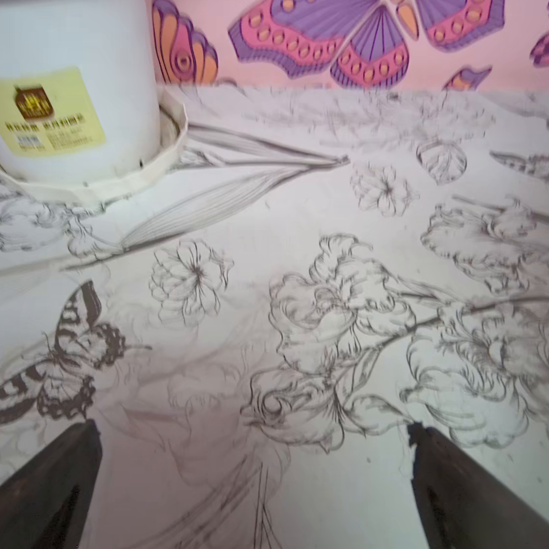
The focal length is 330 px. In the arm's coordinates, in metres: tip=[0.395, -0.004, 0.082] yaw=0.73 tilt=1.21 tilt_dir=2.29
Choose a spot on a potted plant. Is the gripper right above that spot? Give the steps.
Potted plant: at (29, 71)
Where the gripper would land: (250, 492)
Offset right in the picture ~ -0.124 m
Offset up in the picture ~ 0.166 m
Picture right, in the arm's axes = (cos(yaw), sin(yaw)) = (cos(0.73), sin(0.73)) = (0.745, 0.667)
Picture up, in the arm's axes = (-sin(yaw), cos(yaw)) = (-0.667, 0.745)
Move = offset right * picture right + offset up * picture up = -0.124 * (0.745, 0.667) + 0.166 * (-0.667, 0.745) = (-0.203, 0.041) m
Goal = tip + move = (0.395, -0.004) + (-0.203, 0.041) = (0.192, 0.037) m
Distance to move = sqrt((-0.203)**2 + 0.041**2) = 0.207 m
Lined up (within 0.02 m)? 0.207 >= 0.02, so no
